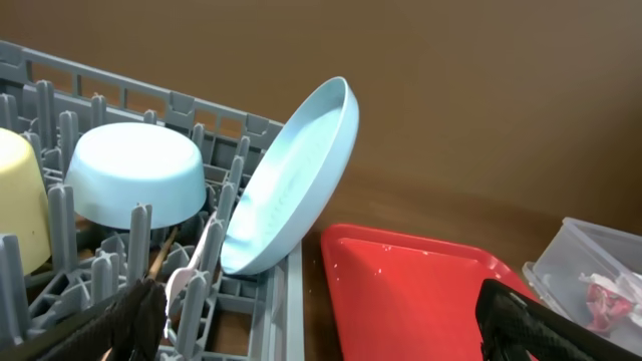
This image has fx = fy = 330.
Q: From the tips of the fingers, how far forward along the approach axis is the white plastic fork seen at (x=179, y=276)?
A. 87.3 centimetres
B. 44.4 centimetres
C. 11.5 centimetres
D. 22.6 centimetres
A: C
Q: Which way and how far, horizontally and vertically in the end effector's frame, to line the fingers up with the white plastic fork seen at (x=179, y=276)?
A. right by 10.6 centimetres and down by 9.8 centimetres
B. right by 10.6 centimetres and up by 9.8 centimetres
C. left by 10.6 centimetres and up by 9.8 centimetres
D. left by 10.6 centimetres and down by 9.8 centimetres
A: D
